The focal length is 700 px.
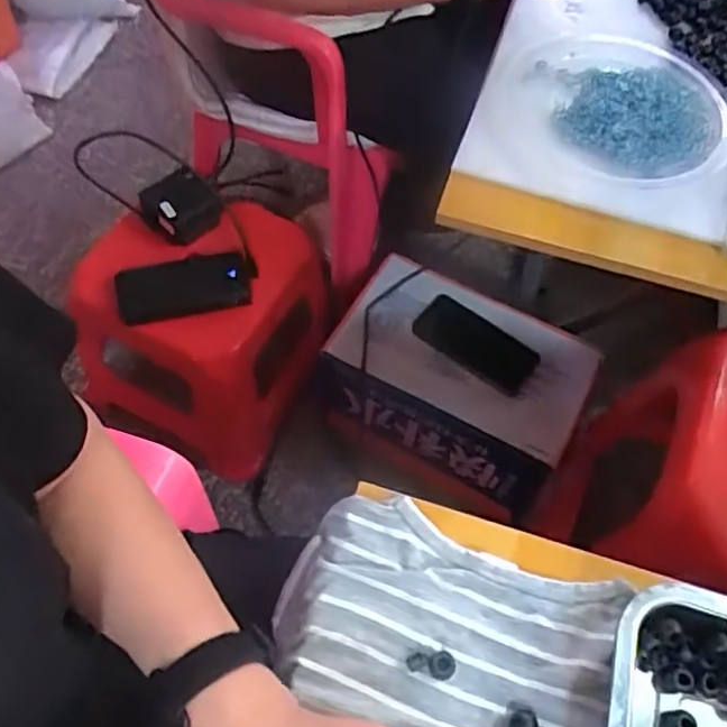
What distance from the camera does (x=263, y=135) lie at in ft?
3.101

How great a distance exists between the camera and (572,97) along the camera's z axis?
0.705m

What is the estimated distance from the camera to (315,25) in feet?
2.533

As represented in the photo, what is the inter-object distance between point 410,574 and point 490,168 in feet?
1.404

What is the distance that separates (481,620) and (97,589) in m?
0.224

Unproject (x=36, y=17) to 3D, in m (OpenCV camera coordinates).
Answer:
(-0.674, -0.713, 1.445)

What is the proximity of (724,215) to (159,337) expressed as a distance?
24.50 inches

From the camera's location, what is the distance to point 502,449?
2.877 feet

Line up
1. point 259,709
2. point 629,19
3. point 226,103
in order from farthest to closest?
1. point 226,103
2. point 629,19
3. point 259,709

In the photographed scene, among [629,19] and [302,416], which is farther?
[302,416]

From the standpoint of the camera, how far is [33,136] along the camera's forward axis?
131.0cm

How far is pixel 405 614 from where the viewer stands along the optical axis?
42.6cm

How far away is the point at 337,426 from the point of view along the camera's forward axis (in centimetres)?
100.2

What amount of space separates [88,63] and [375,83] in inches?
29.10

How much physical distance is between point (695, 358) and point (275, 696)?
0.549 metres

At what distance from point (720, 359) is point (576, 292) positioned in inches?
19.48

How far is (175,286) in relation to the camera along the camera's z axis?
84.2cm

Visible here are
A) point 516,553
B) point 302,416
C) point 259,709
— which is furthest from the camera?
point 302,416

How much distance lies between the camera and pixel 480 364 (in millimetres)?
923

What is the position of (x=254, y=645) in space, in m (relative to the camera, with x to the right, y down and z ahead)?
(-0.058, 0.148, 0.371)

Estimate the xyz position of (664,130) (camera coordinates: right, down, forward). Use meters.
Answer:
(0.296, -0.229, 0.687)

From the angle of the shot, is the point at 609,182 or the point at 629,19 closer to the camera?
the point at 609,182

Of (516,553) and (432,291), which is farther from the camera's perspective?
(432,291)
